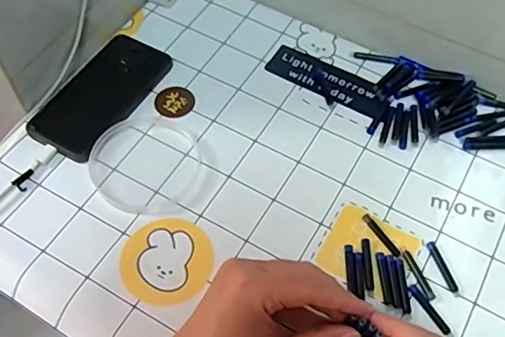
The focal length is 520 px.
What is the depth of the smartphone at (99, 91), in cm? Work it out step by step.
Edge pixels: (147, 45), (53, 147)
Actual size across the line of sight ≈ 13.9 cm
Size in the image = √((147 - 53)² + (147 - 45)²) = 139 px
Distance from the camera = focal length × actual size / size in the image = 520 × 13.9 / 139 = 52.0 cm
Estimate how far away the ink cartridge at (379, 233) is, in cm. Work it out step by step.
Edge pixels: (363, 214), (399, 256)
Actual size across the line of sight ≈ 4.9 cm
Size in the image = √((399 - 363)² + (256 - 214)²) = 55 px
Distance from the camera = focal length × actual size / size in the image = 520 × 4.9 / 55 = 46.3 cm
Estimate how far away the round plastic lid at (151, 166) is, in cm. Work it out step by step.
Edge pixels: (87, 163), (201, 163)
Actual size across the line of sight ≈ 10.6 cm
Size in the image = 201 - 87 = 114 px
Distance from the camera = focal length × actual size / size in the image = 520 × 10.6 / 114 = 48.4 cm
